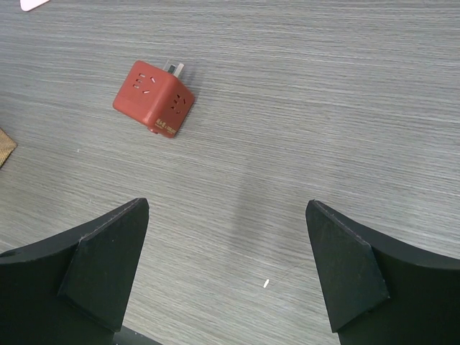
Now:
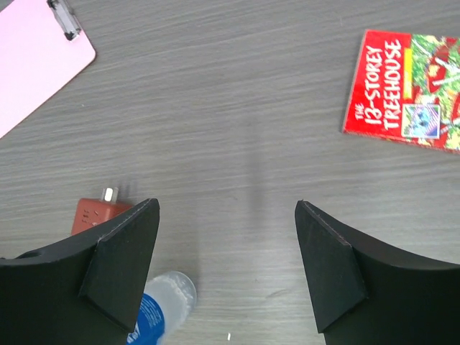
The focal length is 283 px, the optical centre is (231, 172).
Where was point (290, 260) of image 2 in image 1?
[380, 214]
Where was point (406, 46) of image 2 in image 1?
out of view
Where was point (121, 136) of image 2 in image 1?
[203, 13]
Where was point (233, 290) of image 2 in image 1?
[289, 229]
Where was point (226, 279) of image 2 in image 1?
[283, 214]
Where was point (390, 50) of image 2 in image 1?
out of view
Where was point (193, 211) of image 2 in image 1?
[267, 120]
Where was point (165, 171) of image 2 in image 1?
[245, 65]
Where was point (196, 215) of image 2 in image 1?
[269, 126]
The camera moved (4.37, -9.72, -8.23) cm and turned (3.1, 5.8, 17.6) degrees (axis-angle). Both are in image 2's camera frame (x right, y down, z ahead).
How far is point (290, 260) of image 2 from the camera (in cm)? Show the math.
Match in image 1: (380, 214)
Lens distortion: small
With the camera's turn undone = (380, 214) rotated by (-3.1, -5.8, -17.6) degrees = (354, 186)
Parallax in y = 186 - 260 = -74 px
Pixels from centre = 186 - 172 = 14 px
Depth = (focal length * move down - pixels from centre * move ahead) / parallax = (283 * (-9.72) - 14 * (-8.23)) / (-74) = (-2750.76 - (-115.22)) / (-74) = -2635.54 / (-74) = 35.6 cm
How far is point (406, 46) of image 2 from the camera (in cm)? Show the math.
Match in image 1: out of view, so can't triangulate
Estimated depth: about 33.6 cm
